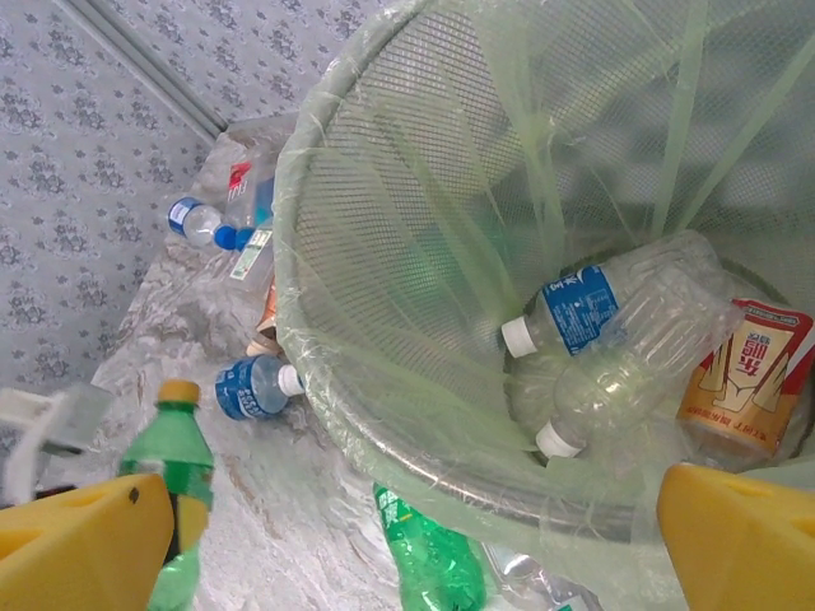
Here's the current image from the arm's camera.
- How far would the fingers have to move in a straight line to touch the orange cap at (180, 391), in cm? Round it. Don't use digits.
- Thirty-two centimetres.
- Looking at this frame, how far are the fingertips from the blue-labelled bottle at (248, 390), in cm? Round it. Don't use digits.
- Forty-two centimetres.
